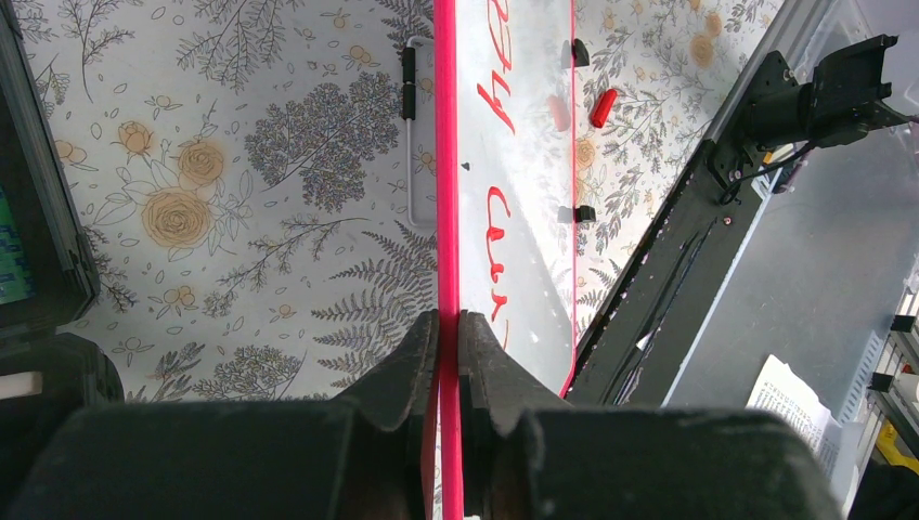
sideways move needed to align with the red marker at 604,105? Estimate: 143 millimeters to the right.
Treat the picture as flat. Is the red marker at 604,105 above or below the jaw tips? The red marker at 604,105 appears above the jaw tips in the picture.
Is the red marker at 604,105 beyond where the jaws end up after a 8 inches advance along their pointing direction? yep
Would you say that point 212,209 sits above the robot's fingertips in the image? Yep.
